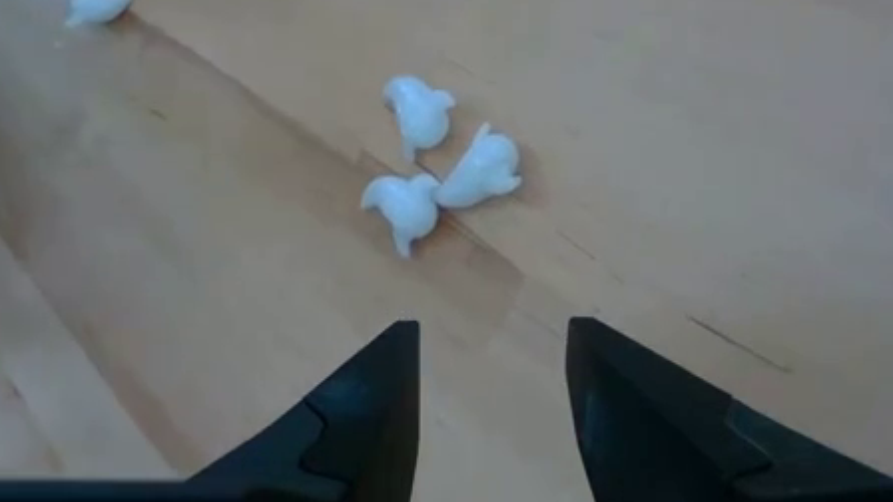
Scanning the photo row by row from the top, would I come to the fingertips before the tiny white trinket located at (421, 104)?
nope
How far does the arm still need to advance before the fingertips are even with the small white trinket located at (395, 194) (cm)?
8.8cm
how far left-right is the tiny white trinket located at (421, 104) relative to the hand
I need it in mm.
16mm left
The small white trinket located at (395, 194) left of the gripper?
yep
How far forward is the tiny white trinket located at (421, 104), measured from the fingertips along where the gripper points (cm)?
9.8cm
